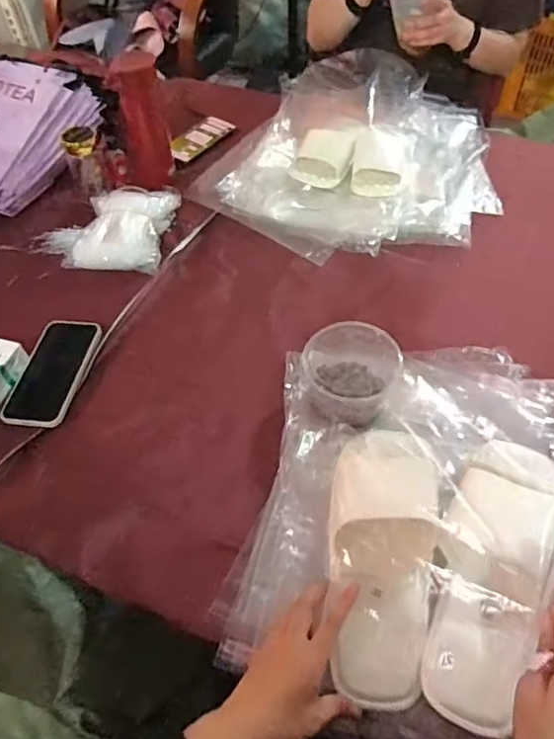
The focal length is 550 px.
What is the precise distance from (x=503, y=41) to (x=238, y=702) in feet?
3.937

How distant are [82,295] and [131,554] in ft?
1.389

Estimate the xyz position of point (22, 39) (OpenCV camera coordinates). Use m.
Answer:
(-0.826, -1.072, 1.732)

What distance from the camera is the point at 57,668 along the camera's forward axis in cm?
60.6

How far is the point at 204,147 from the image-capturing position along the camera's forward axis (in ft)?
3.256

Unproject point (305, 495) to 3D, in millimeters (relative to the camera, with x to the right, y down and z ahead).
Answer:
(32, 136, 613)

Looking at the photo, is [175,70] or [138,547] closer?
[138,547]

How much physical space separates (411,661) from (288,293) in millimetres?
479

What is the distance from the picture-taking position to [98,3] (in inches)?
71.67

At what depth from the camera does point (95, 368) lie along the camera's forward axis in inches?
28.45

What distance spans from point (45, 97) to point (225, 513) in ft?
2.421

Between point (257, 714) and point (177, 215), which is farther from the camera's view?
point (177, 215)

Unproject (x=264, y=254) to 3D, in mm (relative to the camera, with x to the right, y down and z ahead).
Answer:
(-20, -181, 850)

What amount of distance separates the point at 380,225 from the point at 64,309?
1.643 ft

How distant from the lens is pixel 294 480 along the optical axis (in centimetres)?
62.1

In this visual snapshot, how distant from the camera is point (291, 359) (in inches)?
28.46

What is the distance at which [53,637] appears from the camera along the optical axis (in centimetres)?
62.8

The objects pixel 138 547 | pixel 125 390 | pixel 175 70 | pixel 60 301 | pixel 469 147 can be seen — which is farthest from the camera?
pixel 175 70

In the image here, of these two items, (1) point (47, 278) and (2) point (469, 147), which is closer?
(1) point (47, 278)

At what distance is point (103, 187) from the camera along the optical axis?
0.914 m

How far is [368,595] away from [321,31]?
1.094 meters

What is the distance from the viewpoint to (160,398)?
0.690 m

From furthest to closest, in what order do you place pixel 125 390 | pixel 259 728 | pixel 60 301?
1. pixel 60 301
2. pixel 125 390
3. pixel 259 728
